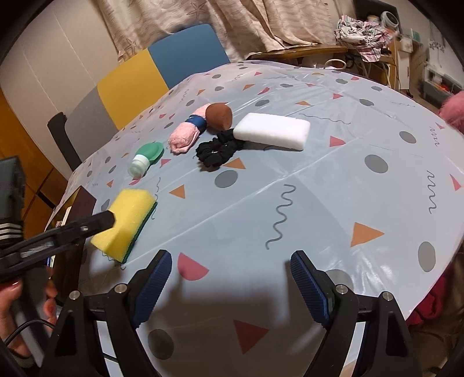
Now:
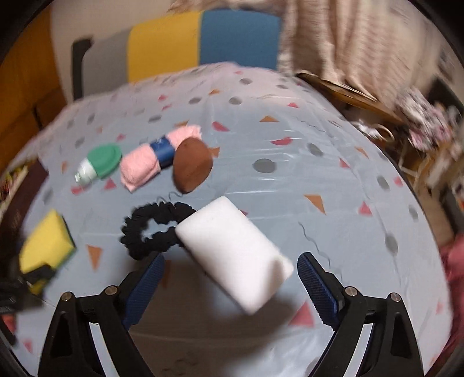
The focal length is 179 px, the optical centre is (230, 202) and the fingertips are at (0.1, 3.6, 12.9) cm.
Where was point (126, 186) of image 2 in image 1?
[180, 151]
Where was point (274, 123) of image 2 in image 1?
[253, 86]
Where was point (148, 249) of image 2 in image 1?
[222, 159]
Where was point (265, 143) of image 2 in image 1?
[254, 96]
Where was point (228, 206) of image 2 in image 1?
[255, 114]
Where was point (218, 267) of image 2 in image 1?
[269, 134]
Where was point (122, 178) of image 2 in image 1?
[175, 149]
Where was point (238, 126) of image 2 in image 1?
[232, 97]
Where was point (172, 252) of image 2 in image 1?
[237, 154]
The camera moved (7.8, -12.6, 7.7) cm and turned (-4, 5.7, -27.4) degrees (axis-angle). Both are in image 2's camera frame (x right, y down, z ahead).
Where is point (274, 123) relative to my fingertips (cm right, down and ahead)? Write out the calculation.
Match in image 1: (253, 86)
Lens distortion: too large to triangulate
Estimated depth: about 29.7 cm
Right of the camera: about 8.1 cm
Down from the camera: about -14.5 cm
From the fingertips = (right, down, depth) - fingertips = (8.1, -14.5, 29.7) - (0.1, 3.6, 12.9) = (8.0, -18.1, 16.8) cm
Between the fingers? no
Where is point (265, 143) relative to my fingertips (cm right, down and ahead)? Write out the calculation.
Match in image 1: (254, 96)
Lens distortion: too large to triangulate
Estimated depth: about 26.4 cm
Right of the camera: about 5.4 cm
Down from the camera: about -9.3 cm
From the fingertips = (right, down, depth) - fingertips = (5.4, -9.3, 26.4) - (0.1, 3.6, 12.9) = (5.3, -12.9, 13.5) cm
Between the fingers? no
